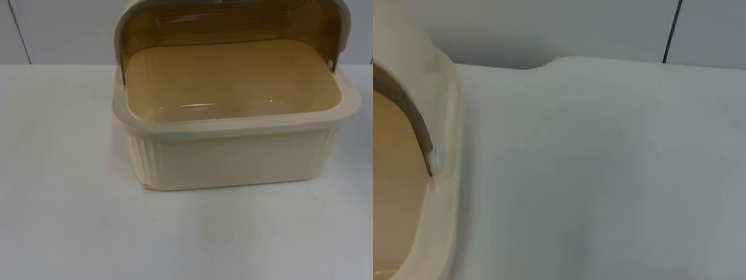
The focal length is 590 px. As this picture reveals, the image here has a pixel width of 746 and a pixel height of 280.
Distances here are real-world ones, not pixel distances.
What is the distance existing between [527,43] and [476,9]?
0.233 ft

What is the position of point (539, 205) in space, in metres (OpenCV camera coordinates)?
(-0.019, 0.064, 0.570)

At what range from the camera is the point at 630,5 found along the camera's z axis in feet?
2.08

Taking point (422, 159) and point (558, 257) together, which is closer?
point (422, 159)

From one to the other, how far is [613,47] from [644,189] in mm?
186

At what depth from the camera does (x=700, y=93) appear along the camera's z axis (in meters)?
0.67

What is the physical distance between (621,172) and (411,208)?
0.21 m

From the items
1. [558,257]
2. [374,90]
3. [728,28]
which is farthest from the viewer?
[728,28]

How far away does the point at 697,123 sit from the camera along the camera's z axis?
645mm

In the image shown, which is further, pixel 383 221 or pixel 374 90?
pixel 383 221

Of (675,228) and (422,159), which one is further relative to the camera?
(675,228)

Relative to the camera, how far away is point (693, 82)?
0.68 meters

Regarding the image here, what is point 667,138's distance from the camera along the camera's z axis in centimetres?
63.0

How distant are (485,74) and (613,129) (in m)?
0.16

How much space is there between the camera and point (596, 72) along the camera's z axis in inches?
27.06

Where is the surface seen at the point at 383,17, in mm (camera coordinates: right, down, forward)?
(-110, -76, 372)

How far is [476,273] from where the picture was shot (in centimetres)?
52.1

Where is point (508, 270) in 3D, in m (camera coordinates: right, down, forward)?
(-0.046, 0.117, 0.525)

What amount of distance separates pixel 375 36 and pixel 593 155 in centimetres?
30.8

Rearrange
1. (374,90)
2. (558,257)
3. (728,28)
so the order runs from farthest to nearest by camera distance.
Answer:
(728,28) > (558,257) > (374,90)

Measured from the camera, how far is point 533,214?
563 millimetres

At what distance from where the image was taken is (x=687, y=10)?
634mm

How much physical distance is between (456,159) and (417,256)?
0.08 metres
